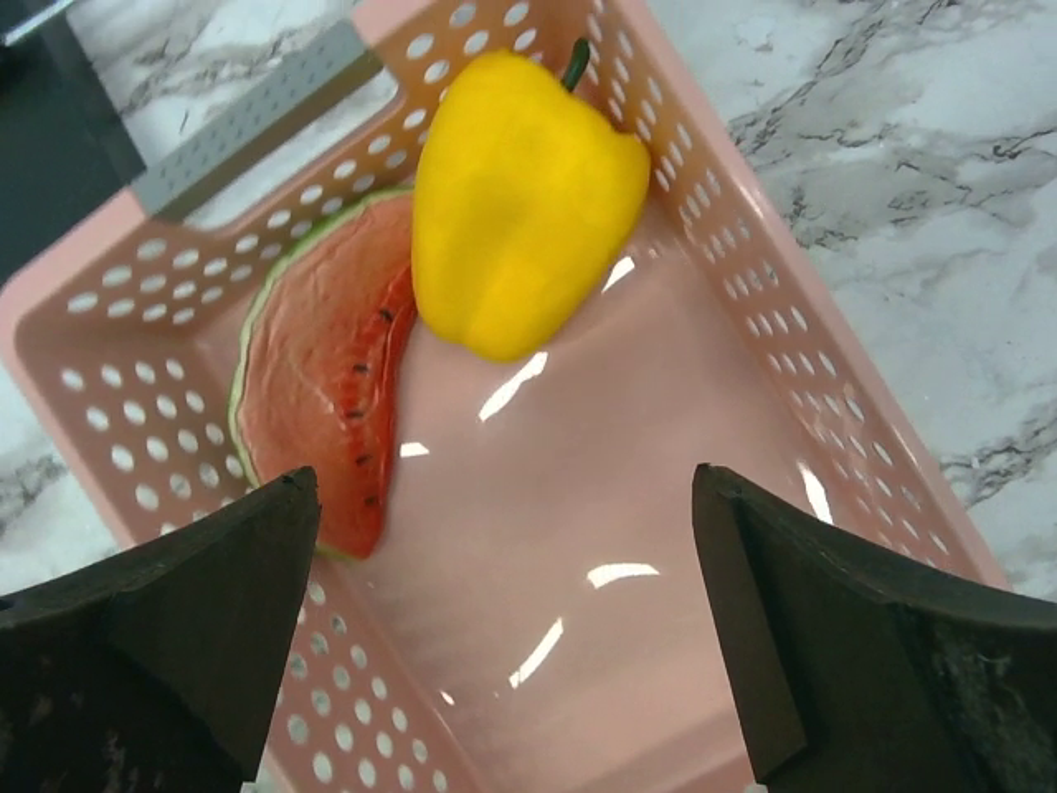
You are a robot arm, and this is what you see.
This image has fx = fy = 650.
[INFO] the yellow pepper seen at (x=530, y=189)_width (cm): 6.4
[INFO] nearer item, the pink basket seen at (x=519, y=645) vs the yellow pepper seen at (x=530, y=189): yellow pepper
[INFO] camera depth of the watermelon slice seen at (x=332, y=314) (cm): 23.4
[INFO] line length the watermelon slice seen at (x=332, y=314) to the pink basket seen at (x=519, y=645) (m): 0.151
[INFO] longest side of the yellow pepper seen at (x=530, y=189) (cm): 10.0
